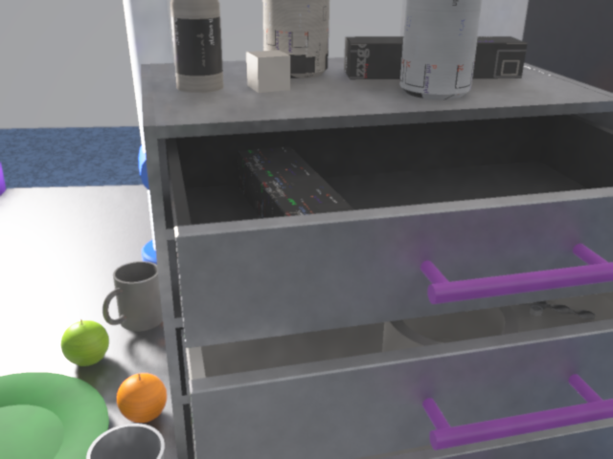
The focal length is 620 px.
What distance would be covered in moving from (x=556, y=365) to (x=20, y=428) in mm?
658

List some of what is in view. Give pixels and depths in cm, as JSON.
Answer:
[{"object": "cube", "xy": [268, 71], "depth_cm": 55.5}, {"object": "mug", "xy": [135, 296], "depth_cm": 94.5}]

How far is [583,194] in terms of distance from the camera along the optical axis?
1.248 feet

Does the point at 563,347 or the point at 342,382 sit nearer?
the point at 342,382

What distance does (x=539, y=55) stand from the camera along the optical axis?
2554 mm

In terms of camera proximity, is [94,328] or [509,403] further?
[94,328]

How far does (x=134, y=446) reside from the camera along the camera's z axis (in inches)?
26.00

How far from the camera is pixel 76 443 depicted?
2.447 feet

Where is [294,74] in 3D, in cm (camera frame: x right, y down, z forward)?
(-1.2, -15.2, 60.8)

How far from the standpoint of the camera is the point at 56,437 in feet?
2.50

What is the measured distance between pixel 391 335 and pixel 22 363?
662 mm

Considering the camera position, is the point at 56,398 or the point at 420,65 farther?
the point at 56,398

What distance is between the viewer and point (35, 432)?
0.77 m

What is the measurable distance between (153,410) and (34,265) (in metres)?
0.53

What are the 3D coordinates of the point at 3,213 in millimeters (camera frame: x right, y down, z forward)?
(-665, -35, 1365)

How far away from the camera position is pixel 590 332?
39.6 cm

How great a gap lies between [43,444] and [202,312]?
0.53m

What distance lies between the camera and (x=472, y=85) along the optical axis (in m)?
0.60
